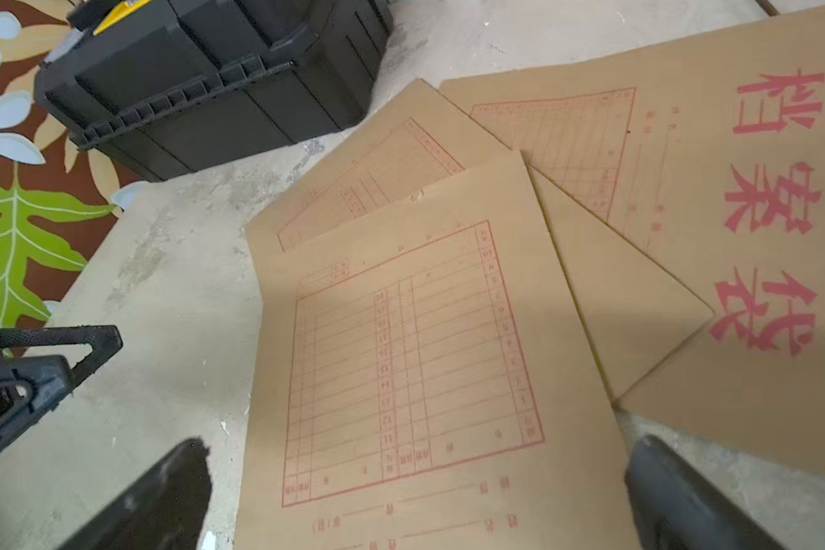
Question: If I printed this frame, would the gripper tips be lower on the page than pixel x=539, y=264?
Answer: yes

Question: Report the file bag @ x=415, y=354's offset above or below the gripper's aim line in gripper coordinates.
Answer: 0.109 m down

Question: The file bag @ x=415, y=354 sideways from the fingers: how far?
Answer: 0.002 m to the left

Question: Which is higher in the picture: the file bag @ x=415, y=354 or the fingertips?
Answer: the file bag @ x=415, y=354

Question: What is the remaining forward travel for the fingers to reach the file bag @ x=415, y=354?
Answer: roughly 0.148 m

